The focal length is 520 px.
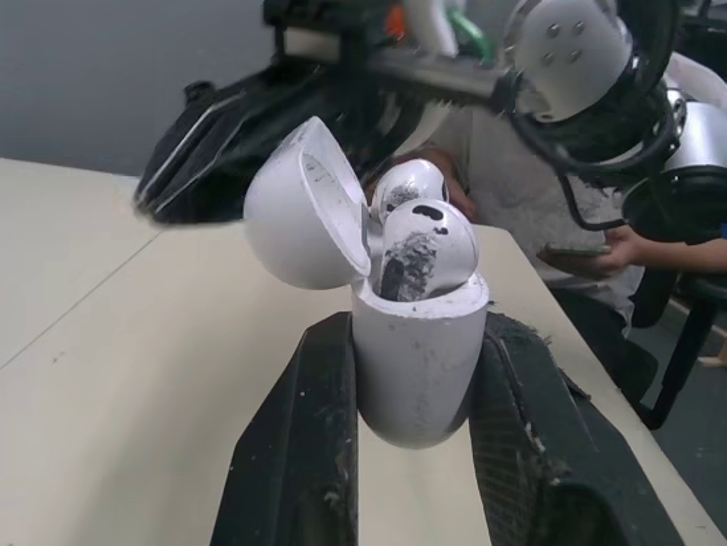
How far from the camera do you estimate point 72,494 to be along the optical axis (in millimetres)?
227

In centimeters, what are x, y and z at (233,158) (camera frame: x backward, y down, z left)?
(-10.7, -2.3, 2.7)

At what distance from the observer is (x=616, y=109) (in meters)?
0.248

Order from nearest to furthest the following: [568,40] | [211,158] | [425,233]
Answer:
[425,233] < [211,158] < [568,40]

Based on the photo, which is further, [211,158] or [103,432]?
[103,432]

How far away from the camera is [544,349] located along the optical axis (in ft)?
0.244

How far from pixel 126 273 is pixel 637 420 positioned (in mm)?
390

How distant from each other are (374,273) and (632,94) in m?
0.224

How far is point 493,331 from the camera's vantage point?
0.258 feet

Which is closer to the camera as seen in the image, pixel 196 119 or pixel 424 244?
pixel 424 244

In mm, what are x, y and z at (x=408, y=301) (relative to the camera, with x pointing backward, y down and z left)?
(-72, 4, -6)

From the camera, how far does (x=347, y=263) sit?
7.5 cm

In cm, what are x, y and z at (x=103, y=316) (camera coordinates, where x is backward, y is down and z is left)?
(-35.8, 3.0, 17.9)

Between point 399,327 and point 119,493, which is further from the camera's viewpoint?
point 119,493

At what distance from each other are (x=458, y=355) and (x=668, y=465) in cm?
29.8

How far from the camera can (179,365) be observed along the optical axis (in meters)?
0.321

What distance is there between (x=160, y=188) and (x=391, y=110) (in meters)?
0.083

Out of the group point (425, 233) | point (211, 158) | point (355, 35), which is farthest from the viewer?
point (355, 35)

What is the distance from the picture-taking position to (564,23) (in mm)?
211

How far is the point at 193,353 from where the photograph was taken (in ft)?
1.093

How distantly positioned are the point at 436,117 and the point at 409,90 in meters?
0.028

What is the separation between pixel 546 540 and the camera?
0.061 metres

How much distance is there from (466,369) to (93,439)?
245mm
